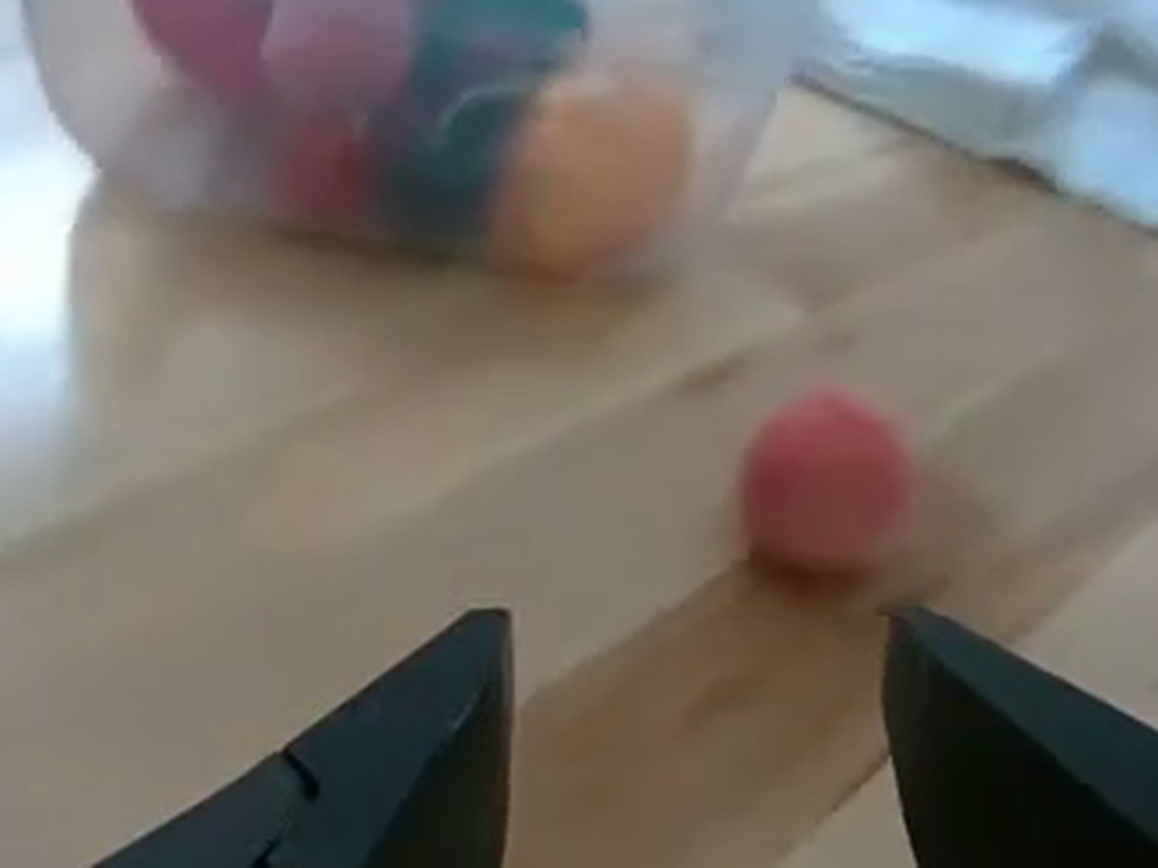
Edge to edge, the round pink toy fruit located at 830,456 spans 3.0 cm.
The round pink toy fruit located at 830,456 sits 20.3 cm from the camera.
